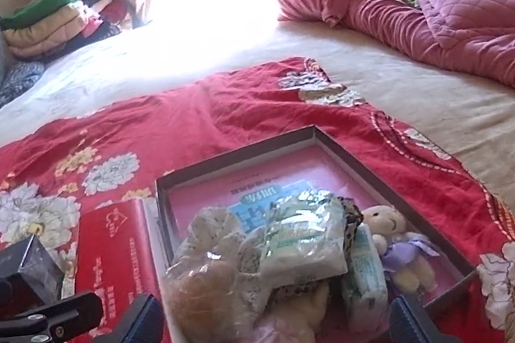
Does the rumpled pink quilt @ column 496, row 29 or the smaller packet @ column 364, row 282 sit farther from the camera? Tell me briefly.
The rumpled pink quilt sits farther back.
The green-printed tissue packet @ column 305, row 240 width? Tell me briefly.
roughly 5.5 cm
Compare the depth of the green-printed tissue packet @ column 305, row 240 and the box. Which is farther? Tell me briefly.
The box is further away.
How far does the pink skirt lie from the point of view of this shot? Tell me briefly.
Roughly 23.7 cm.
